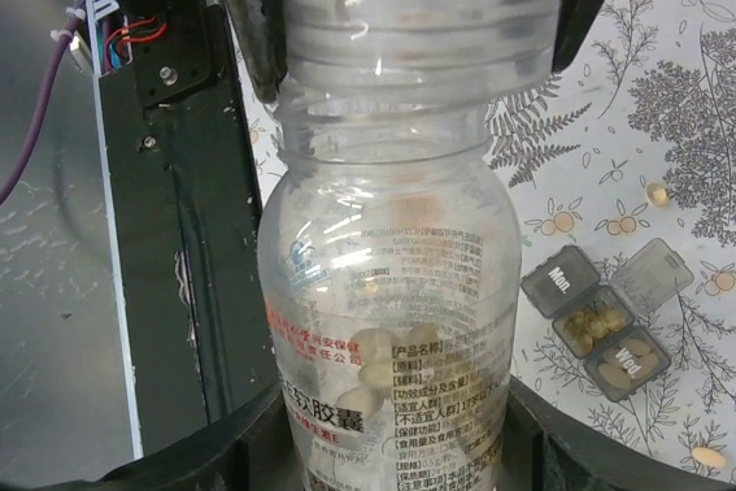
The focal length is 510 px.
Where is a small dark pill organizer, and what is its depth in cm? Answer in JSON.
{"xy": [566, 289], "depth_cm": 28.4}
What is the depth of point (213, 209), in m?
0.381
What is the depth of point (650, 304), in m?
0.263
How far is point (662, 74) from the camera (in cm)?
30.7
